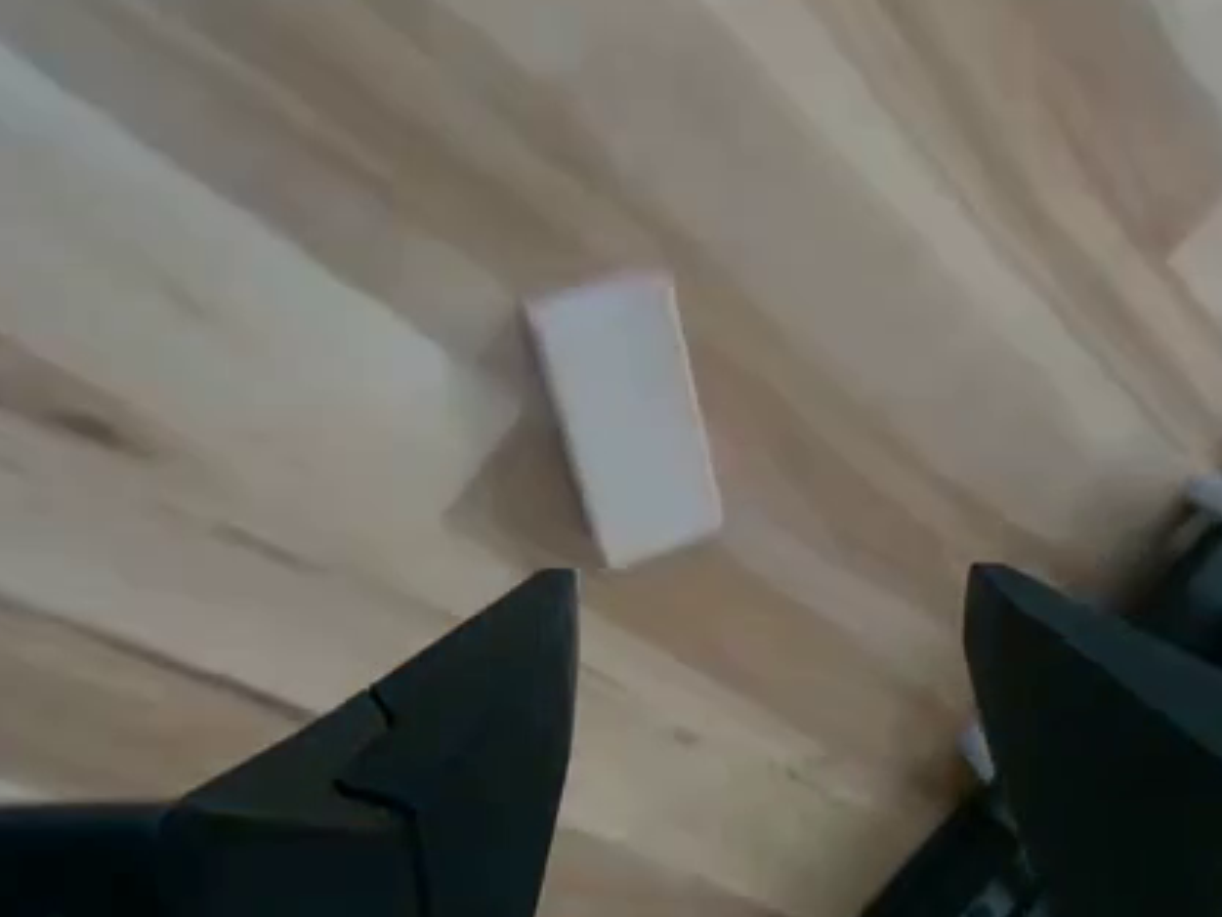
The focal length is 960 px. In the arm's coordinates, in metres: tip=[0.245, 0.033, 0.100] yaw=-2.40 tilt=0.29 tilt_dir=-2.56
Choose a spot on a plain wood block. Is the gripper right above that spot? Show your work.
Plain wood block: pixel (605, 326)
Where the gripper would land: (604, 342)
Gap right in the image: about 0.001 m
Gap up in the image: about 0.002 m
Image right, in the arm's axes = (cos(yaw), sin(yaw)) = (cos(-2.40), sin(-2.40)) = (-0.737, -0.675)
Image up, in the arm's axes = (-sin(yaw), cos(yaw)) = (0.675, -0.737)
Move = gap right * image right + gap up * image up = 0.001 * (-0.737, -0.675) + 0.002 * (0.675, -0.737) = (0.001, -0.002) m
Target = tip + move = (0.245, 0.033) + (0.001, -0.002) = (0.246, 0.031) m
Distance to move = sqrt(0.001^2 + (-0.002)^2) = 0.002 m
Lined up (within 0.02 m)? 0.002 < 0.02, so yes
